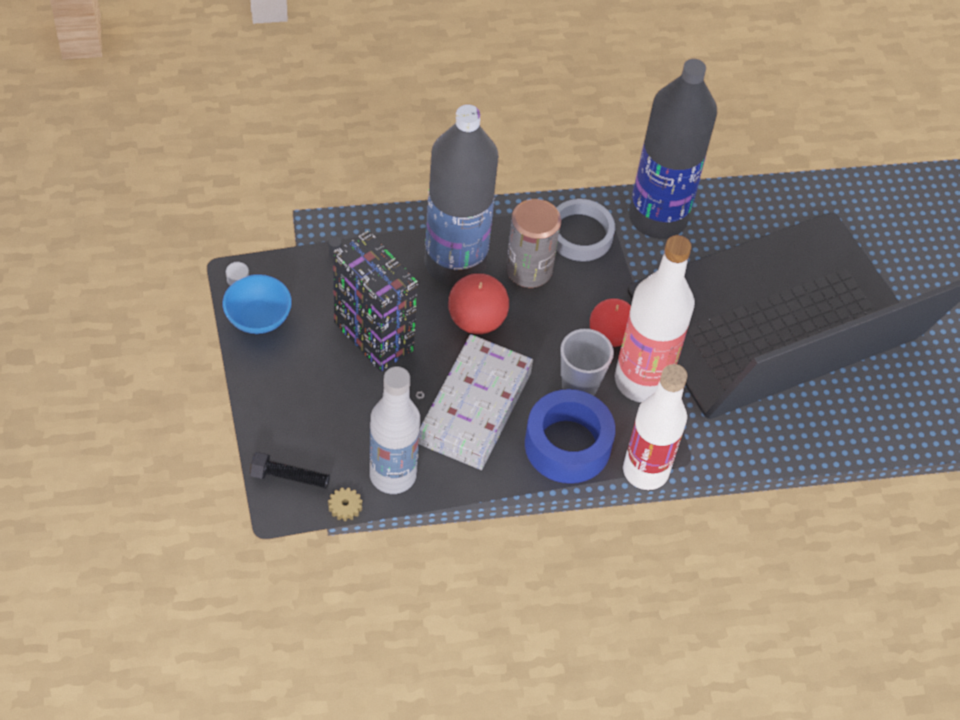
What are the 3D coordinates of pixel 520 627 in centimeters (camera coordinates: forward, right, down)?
(286.6, 6.8, 45.2)

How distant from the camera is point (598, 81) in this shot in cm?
355.2

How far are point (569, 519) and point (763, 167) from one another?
3.024 feet

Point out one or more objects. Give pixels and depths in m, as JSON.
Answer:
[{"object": "bottle", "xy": [656, 324], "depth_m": 2.125}]

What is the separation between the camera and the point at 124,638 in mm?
2810

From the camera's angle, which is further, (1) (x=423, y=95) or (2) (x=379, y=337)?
(1) (x=423, y=95)

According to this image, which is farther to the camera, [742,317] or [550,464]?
[742,317]

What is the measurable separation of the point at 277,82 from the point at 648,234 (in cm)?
131.2

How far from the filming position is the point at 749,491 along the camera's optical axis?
7.357ft

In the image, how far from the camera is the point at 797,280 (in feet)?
7.846

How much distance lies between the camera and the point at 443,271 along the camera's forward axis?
2.341 metres

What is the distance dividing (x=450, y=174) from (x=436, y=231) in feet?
0.427

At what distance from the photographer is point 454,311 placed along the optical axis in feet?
7.487

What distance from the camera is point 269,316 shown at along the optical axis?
91.00 inches

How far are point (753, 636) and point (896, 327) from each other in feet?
2.751

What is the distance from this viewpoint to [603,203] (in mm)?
2461

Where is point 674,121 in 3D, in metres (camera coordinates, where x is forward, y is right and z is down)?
(2.234, 0.256, -0.314)

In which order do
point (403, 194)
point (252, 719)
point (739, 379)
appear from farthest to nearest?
point (403, 194) → point (252, 719) → point (739, 379)
